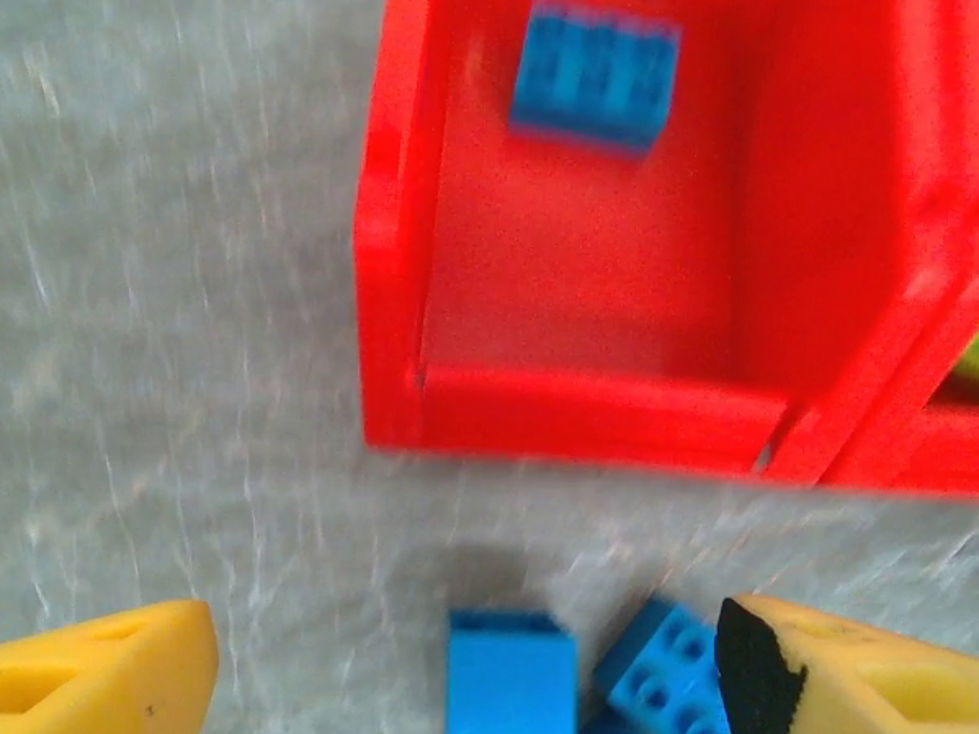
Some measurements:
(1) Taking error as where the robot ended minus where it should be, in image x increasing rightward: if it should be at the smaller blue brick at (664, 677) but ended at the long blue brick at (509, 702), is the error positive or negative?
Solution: negative
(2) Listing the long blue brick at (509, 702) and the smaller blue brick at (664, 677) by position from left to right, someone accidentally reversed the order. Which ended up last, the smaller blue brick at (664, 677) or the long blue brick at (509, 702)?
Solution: the long blue brick
